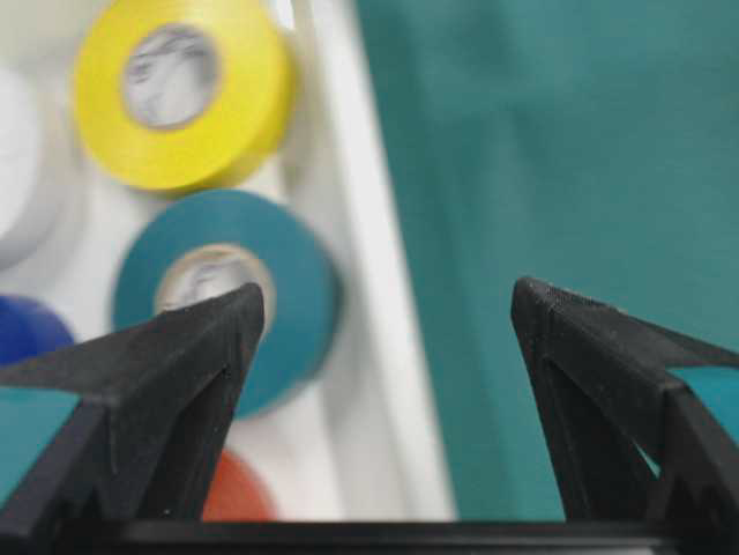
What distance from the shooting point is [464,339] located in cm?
22.2

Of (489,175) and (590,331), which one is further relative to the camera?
(489,175)

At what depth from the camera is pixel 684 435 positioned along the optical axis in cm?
9.0

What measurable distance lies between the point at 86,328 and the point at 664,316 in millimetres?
187

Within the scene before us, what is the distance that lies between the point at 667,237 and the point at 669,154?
0.024 m

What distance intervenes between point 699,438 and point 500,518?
13.5 cm

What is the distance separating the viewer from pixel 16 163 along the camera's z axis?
246 millimetres

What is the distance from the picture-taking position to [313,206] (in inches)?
9.34

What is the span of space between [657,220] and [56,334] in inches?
7.70

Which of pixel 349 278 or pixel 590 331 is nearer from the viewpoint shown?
pixel 590 331

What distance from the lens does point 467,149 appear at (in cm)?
22.9

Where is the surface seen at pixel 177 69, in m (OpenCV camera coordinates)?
(-0.062, -0.070, 0.254)

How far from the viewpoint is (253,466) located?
0.234 meters

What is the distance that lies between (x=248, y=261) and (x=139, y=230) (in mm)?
55

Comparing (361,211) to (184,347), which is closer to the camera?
(184,347)

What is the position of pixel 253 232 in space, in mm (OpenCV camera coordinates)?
(-31, -12, 221)

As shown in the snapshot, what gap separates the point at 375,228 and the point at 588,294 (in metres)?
0.070

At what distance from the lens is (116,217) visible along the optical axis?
0.841 feet

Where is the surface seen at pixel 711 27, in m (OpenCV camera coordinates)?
(0.104, -0.072, 0.214)

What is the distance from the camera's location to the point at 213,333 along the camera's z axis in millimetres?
134

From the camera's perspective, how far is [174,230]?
0.747 ft

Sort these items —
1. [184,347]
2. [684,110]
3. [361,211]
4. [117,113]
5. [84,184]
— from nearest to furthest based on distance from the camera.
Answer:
[184,347] → [361,211] → [684,110] → [117,113] → [84,184]

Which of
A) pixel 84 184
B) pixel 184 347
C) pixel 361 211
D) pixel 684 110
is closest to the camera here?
pixel 184 347
